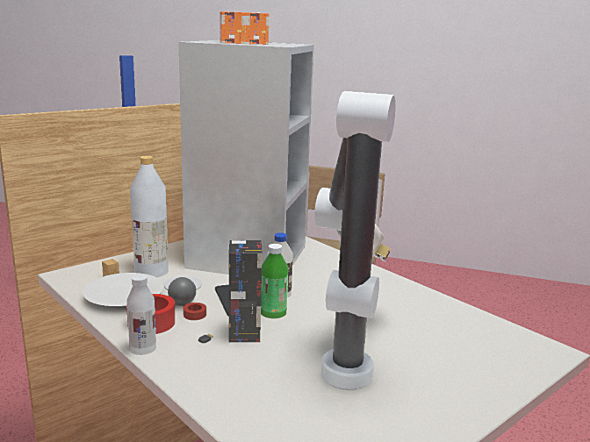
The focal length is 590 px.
Q: What's the camera depth reading for the ball at <182, 290>? A rough figure will do.
A: 1.4 m
Q: What's the camera depth reading for the spot at <243, 241>? A rough figure will do.
A: 1.2 m
Q: What's the camera depth reading for the block at <110, 267>? A rough figure will do.
A: 1.5 m
Q: What's the camera depth reading for the bottle at <274, 284>? A rough figure will do.
A: 1.3 m
Q: What's the camera depth reading for the box at <244, 27>? A rough figure will do.
A: 1.4 m
Q: What's the camera depth reading for the spot at <306, 111>? A rough figure will do.
A: 1.6 m
